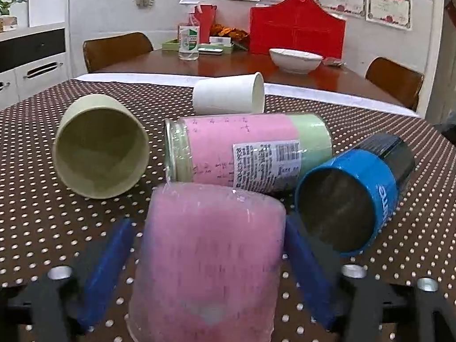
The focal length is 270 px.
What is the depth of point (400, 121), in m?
0.435
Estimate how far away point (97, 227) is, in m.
0.190
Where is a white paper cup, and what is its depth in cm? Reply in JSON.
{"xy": [221, 95], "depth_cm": 35.4}
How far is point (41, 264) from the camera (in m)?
0.149
